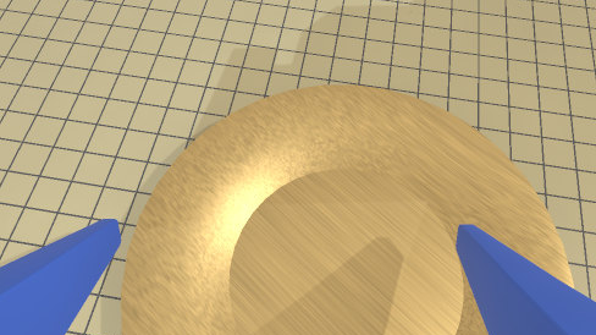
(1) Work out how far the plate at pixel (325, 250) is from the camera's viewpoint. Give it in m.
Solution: 0.152 m
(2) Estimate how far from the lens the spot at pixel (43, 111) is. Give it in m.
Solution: 0.183 m
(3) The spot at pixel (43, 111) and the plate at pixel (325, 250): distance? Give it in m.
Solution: 0.129 m
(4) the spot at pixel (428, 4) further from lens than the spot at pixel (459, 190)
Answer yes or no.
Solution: yes
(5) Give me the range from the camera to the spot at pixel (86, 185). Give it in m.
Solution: 0.168 m
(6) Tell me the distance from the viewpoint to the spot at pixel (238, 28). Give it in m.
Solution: 0.201 m
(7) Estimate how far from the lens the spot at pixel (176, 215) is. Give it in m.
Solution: 0.149 m
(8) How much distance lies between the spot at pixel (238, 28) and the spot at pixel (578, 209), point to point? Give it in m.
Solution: 0.160 m
